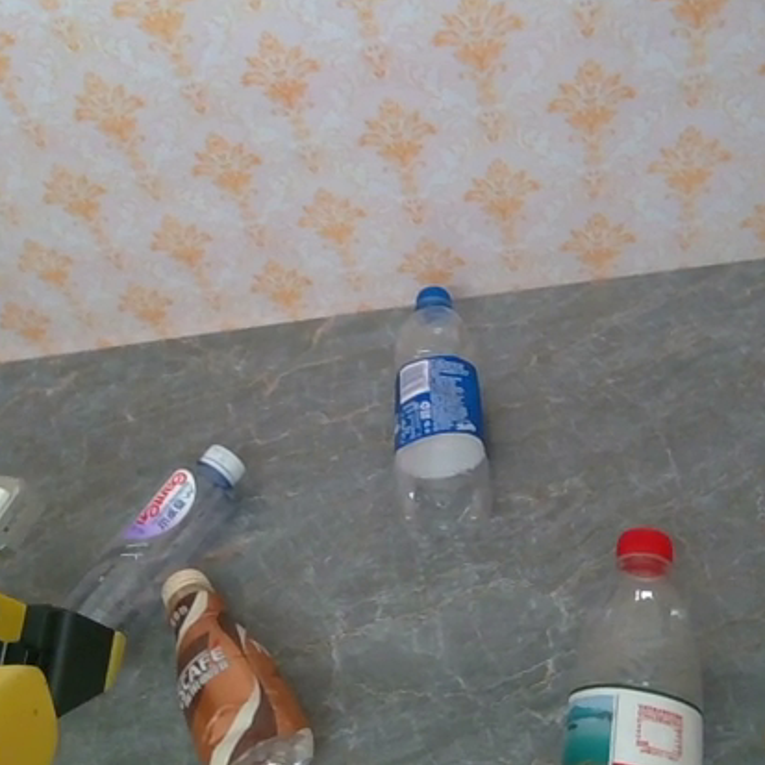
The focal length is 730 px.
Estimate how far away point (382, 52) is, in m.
0.50
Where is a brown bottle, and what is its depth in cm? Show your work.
Pixel: (247, 723)
Endpoints: (181, 705), (274, 667)
Size in the image = √((274 - 181)² + (705 - 667)²) = 100 px
Physical size ≈ 5.6 cm
Depth = focal length × physical size / size in the image = 730 × 5.6 / 100 = 40.9 cm
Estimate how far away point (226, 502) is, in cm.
54.0
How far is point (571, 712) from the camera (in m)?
0.37
